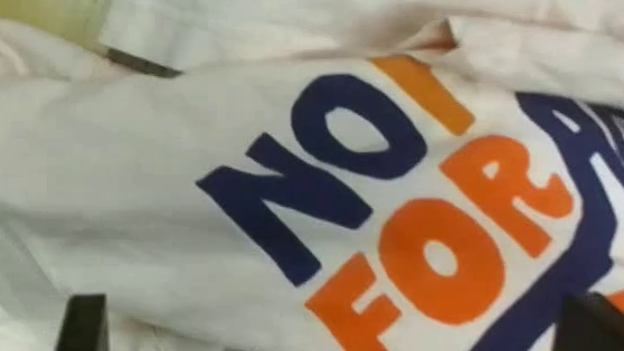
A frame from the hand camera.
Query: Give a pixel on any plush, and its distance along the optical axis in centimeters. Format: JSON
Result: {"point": null, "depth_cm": null}
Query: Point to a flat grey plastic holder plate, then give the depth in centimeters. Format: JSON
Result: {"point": null, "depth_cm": null}
Query: Of the two, point (394, 13) and point (18, 73), which one is farther back? Format: JSON
Result: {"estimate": "point (18, 73)"}
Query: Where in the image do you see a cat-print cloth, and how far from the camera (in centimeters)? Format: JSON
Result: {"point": null, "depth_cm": null}
Query: Find any cloth. Give the pixel, then the depth in centimeters. Format: JSON
Result: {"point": [257, 114], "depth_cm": 24.1}
